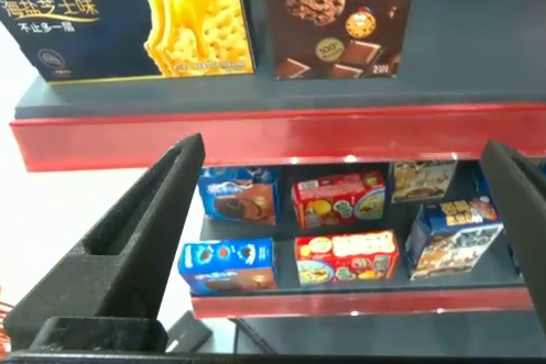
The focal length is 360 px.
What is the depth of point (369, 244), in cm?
53.3
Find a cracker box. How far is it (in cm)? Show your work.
Pixel: (337, 257)
Opposite edges: (298, 262), (397, 253)
Size in pixels = √((397 - 298)² + (262 - 253)²) = 99 px
Actual size ≈ 14.6 cm
Depth = focal length · actual size / size in pixels = 360 · 14.6 / 99 = 53.1 cm
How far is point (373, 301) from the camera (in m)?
0.578
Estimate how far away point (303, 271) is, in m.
0.540
